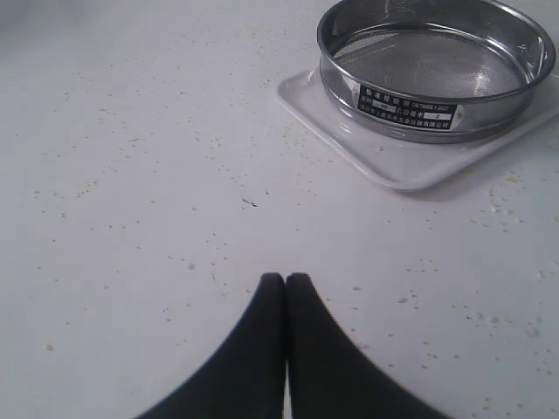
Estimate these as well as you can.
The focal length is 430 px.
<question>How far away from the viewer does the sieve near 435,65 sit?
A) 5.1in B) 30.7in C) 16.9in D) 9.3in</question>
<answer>C</answer>
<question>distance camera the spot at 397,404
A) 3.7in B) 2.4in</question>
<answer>B</answer>
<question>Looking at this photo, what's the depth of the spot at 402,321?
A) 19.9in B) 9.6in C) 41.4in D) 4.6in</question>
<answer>B</answer>
